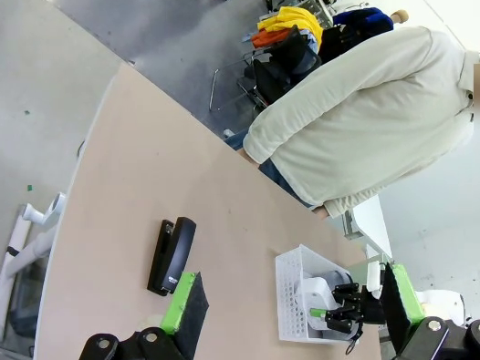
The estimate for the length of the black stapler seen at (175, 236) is 0.122 m.
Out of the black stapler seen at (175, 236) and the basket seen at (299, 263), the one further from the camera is the basket.
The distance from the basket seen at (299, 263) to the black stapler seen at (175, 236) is 0.330 m.
